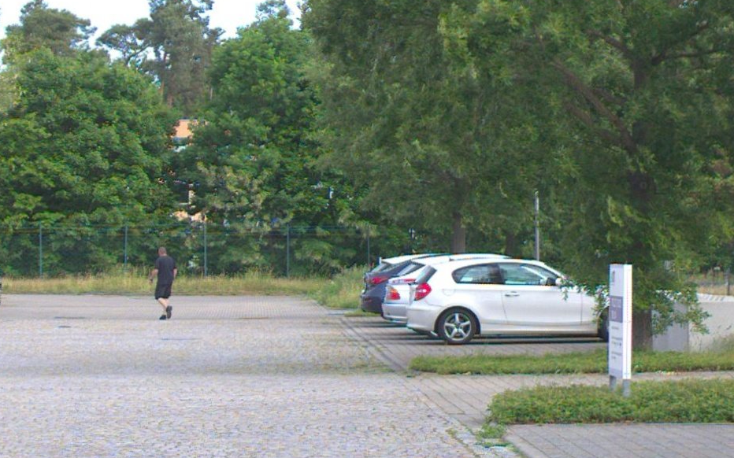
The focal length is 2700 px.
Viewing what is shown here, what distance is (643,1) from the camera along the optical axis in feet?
110

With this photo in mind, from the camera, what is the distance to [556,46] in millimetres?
33300

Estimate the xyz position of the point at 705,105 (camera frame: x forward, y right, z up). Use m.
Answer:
(32.75, 4.08, 1.48)

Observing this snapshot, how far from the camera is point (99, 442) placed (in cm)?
2173

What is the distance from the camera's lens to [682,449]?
20.2 meters

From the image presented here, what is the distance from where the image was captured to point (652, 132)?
3436 cm

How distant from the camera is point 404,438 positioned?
871 inches

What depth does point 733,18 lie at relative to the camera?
32.1 meters

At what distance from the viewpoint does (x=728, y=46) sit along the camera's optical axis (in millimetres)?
36009

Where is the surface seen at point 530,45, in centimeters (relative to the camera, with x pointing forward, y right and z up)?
(3162, 190, 213)

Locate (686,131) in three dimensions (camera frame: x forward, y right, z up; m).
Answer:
(32.95, 3.88, 1.17)

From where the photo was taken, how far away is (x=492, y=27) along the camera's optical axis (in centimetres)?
3156
